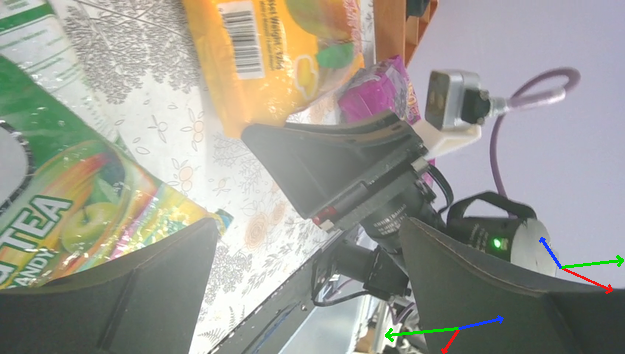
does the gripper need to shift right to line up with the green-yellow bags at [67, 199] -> Nope.
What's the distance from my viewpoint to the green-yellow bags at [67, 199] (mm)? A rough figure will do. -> Approx. 120 mm.
